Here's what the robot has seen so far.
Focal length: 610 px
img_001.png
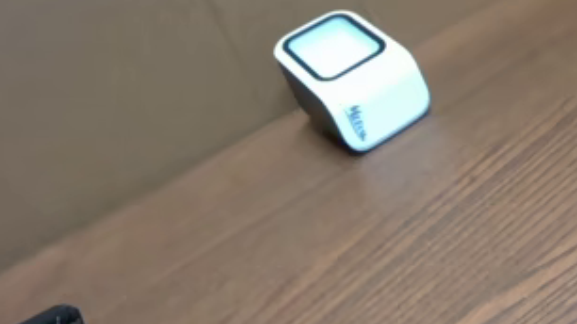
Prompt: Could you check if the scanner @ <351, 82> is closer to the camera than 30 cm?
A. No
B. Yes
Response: A. No

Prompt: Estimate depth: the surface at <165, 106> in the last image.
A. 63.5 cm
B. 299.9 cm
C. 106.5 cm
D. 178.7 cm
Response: A. 63.5 cm

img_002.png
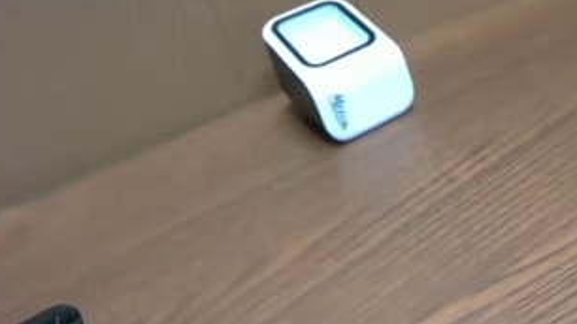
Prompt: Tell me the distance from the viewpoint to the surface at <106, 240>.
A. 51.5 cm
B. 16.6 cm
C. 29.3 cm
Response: A. 51.5 cm

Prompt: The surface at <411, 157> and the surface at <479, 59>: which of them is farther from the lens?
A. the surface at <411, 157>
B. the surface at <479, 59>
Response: B. the surface at <479, 59>

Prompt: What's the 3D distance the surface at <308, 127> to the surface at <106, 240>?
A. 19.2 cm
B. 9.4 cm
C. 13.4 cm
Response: A. 19.2 cm

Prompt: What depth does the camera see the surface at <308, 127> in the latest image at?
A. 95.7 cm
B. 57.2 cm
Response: B. 57.2 cm

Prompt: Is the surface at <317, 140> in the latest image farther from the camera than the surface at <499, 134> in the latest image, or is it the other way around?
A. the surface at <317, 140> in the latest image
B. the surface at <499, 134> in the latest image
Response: A. the surface at <317, 140> in the latest image

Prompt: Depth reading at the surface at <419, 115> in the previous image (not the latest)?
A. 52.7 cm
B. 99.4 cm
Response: A. 52.7 cm

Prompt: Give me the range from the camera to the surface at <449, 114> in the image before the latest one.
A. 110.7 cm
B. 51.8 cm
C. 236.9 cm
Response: B. 51.8 cm

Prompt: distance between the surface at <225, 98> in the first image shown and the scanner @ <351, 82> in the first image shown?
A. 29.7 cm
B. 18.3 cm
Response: B. 18.3 cm

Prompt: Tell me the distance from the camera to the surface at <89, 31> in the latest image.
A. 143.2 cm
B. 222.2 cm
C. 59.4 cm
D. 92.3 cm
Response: C. 59.4 cm

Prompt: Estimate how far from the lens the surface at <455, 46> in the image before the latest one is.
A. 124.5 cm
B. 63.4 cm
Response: B. 63.4 cm

